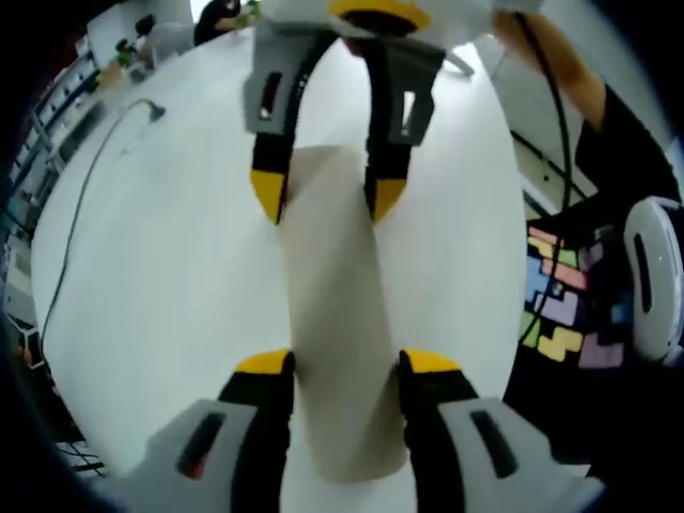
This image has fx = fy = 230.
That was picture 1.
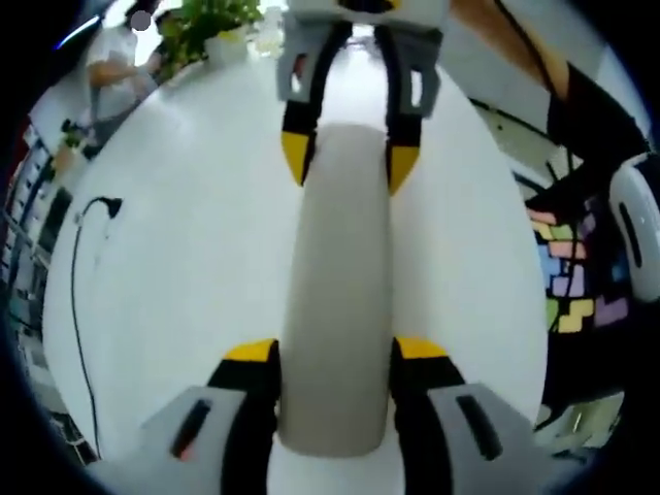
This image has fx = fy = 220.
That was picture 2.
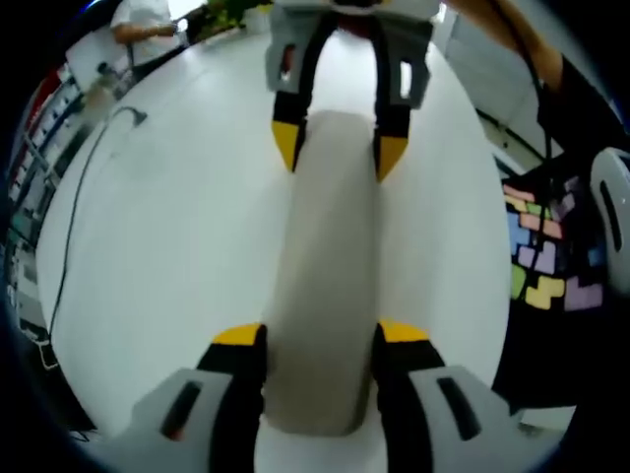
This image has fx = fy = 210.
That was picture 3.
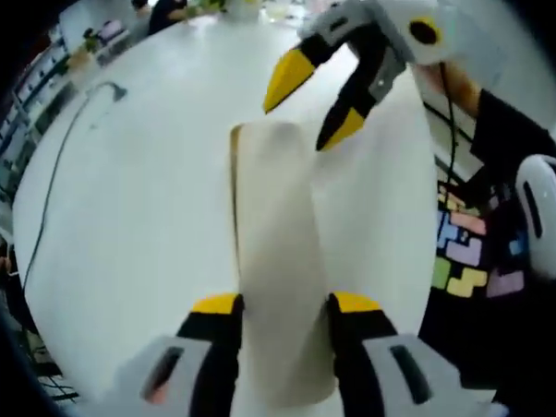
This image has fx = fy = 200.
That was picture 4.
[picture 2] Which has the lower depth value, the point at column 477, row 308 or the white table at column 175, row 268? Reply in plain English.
It looks like the point at column 477, row 308 is nearer.
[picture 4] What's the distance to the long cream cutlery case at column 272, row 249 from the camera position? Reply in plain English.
5.1 in or so.
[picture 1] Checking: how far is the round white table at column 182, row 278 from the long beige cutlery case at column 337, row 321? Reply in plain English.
Around 5.2 in, point to point.
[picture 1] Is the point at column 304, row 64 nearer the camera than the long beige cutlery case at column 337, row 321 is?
Yes
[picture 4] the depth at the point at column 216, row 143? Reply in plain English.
Its depth is about 8.0 in.
